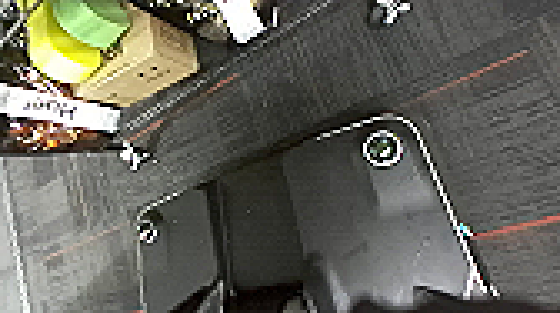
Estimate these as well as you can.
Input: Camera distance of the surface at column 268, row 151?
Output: around 83.8cm
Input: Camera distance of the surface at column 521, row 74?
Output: around 59.0cm
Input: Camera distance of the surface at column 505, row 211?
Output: around 60.3cm
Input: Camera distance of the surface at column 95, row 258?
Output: around 118.1cm
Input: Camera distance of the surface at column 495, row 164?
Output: around 61.1cm
